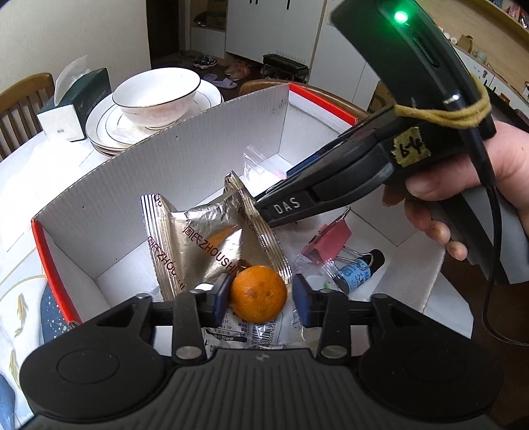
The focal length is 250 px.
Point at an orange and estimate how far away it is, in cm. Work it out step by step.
Pixel: (258, 293)
Opposite edges: (235, 277), (281, 311)
Span in the image = √((281 - 235)² + (311 - 277)²) = 57 px
True span ≈ 3.5 cm
Depth = focal length × true span / span in the image = 250 × 3.5 / 57 = 15.4 cm
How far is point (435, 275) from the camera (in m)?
0.124
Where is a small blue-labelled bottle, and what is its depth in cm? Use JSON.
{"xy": [359, 271], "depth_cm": 21.5}
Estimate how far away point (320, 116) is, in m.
0.242
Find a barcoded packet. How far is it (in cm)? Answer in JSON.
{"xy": [245, 334], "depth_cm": 15.3}
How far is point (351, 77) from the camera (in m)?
1.483
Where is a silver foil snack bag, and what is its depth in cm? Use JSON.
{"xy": [205, 241], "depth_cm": 16.0}
